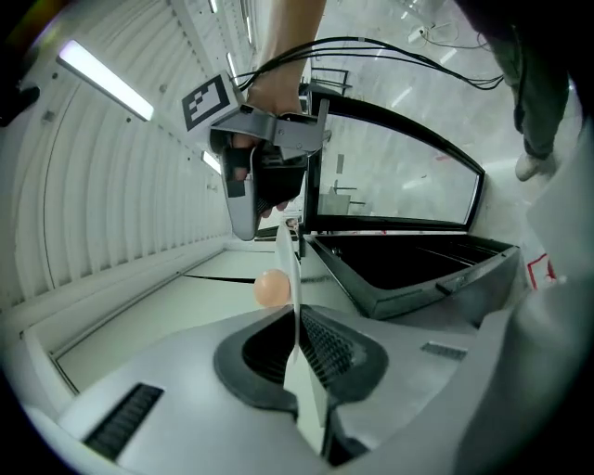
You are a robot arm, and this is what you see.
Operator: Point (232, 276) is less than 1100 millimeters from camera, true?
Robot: No
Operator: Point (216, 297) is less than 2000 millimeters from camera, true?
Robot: Yes
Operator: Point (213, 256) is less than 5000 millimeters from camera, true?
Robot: Yes
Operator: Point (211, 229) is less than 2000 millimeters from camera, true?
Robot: No
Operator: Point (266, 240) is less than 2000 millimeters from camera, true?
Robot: No
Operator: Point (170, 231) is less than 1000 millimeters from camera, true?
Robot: No
